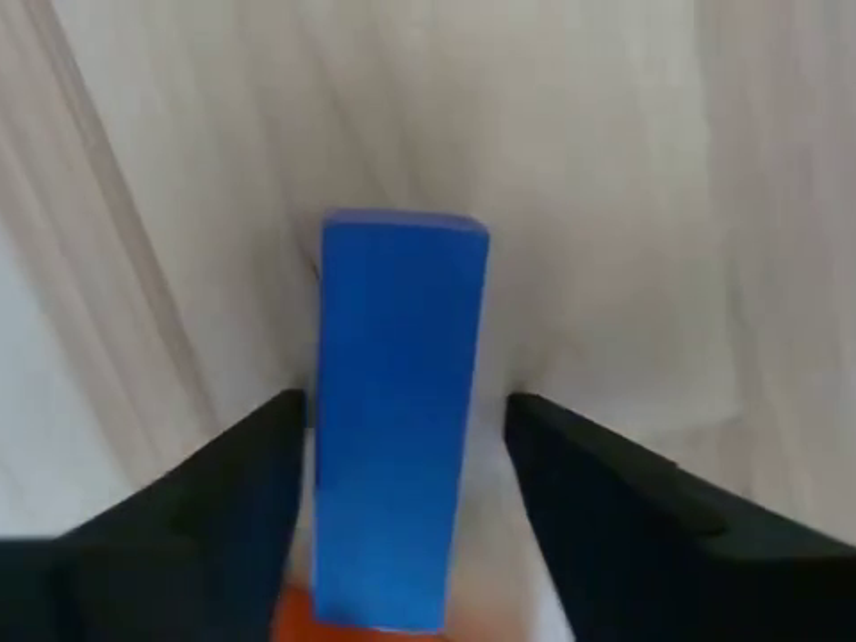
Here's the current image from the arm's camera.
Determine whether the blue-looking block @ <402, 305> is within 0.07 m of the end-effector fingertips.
yes
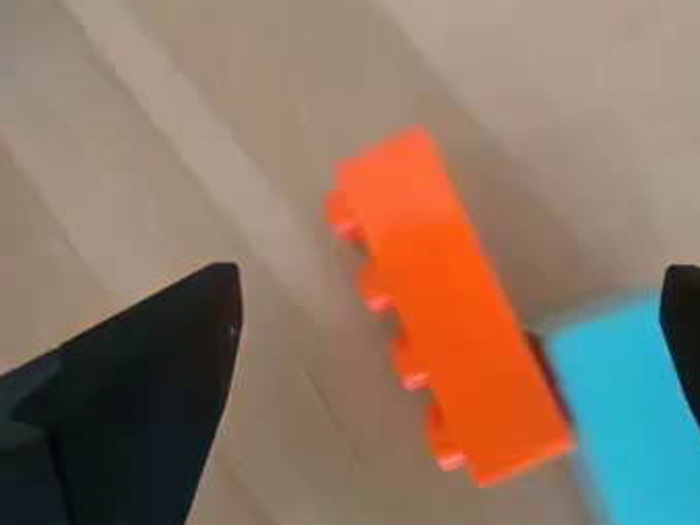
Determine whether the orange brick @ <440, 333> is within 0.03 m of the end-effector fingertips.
yes
